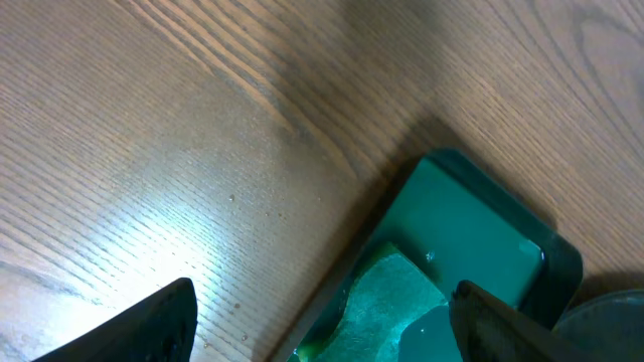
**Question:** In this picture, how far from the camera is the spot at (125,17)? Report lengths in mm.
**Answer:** ~232 mm

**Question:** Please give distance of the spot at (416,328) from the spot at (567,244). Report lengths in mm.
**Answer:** ~148 mm

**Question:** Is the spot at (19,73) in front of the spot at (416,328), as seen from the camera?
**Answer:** yep

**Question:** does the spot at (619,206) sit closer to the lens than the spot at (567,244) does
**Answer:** nope

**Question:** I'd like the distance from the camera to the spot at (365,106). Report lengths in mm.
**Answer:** ~272 mm

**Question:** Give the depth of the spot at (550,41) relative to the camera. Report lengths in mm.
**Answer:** ~306 mm

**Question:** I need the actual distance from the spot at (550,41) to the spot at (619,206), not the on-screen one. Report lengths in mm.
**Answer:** ~185 mm

